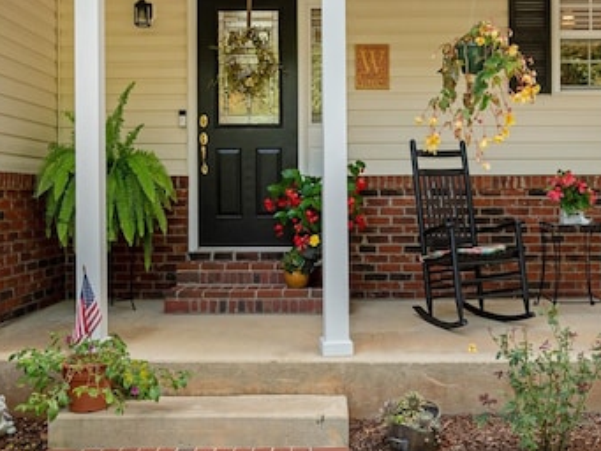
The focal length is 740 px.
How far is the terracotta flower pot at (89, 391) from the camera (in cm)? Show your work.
Edge pixels: (87, 363), (87, 414)
Real size ≈ 21.3 cm
Size in the image = 414 - 363 = 51 px
Depth = focal length · real size / size in the image = 740 · 21.3 / 51 = 309.1 cm
